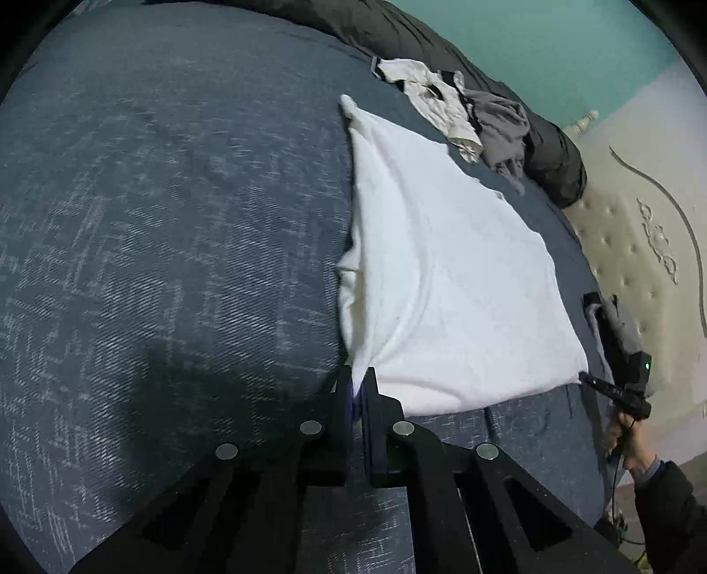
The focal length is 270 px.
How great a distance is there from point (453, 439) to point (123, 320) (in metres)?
0.19

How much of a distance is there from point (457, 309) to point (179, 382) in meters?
0.17

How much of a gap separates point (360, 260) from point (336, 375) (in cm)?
6.3

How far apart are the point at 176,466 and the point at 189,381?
34 millimetres

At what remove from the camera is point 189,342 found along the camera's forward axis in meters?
0.10

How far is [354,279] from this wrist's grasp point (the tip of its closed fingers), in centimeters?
5.1

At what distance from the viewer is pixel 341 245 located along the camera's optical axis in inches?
6.36

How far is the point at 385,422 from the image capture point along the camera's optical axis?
3.18 inches

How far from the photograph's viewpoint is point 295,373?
0.12 m

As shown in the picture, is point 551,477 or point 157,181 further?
point 551,477

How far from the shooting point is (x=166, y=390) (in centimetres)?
8.3

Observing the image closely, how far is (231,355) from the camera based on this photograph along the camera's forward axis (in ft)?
0.34

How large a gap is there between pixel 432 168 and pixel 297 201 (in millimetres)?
181

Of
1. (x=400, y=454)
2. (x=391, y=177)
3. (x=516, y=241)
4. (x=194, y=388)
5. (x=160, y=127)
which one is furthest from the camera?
(x=516, y=241)

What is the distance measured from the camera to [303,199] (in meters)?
0.16

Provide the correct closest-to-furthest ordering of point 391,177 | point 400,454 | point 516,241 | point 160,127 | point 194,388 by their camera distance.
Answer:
1. point 400,454
2. point 194,388
3. point 160,127
4. point 391,177
5. point 516,241

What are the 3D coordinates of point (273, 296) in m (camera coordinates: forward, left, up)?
(0.126, 0.036, 0.004)

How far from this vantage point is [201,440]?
8.4 cm

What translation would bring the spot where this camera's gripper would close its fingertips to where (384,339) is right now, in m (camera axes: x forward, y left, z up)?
(0.004, -0.016, 0.019)

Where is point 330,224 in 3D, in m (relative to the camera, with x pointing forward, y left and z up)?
(0.162, 0.013, 0.050)

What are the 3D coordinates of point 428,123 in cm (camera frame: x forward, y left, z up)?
(42.1, -14.3, 34.1)

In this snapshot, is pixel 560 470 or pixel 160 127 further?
pixel 560 470

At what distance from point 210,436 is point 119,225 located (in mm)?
97

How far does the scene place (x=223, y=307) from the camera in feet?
0.36

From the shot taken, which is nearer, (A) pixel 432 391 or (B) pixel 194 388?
(B) pixel 194 388

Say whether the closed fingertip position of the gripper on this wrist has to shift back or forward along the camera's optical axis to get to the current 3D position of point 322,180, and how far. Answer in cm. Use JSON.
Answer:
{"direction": "forward", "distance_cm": 4.4}

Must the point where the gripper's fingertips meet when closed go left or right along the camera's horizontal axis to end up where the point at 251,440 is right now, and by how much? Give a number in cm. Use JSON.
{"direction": "left", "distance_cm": 4.0}
